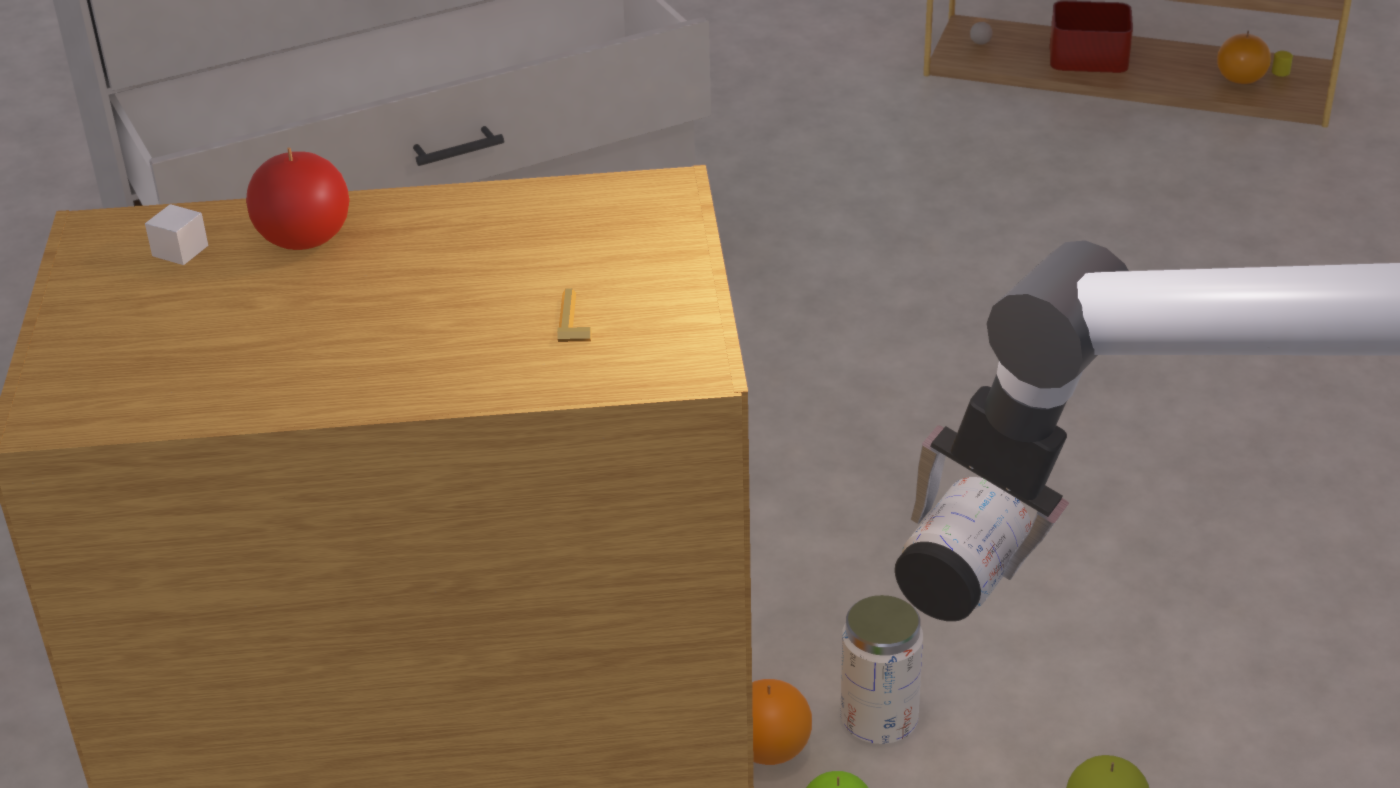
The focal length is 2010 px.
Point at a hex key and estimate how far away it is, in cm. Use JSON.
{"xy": [568, 320], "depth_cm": 140.1}
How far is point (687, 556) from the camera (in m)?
1.42
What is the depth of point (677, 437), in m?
1.36
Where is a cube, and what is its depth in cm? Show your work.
Location: (176, 234)
Edges: (170, 204), (182, 264)
Size in pixels = sqrt((182 - 170)**2 + (264 - 204)**2) = 61 px
Physical size ~ 4.7 cm
Depth = focal length * physical size / size in pixels = 2010 * 4.7 / 61 = 154.9 cm
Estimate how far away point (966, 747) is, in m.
1.98
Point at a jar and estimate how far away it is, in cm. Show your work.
Location: (961, 549)
Edges: (924, 521), (1000, 578)
Size in pixels = sqrt((1000 - 924)**2 + (578 - 521)**2) = 95 px
Physical size ~ 7.7 cm
Depth = focal length * physical size / size in pixels = 2010 * 7.7 / 95 = 162.9 cm
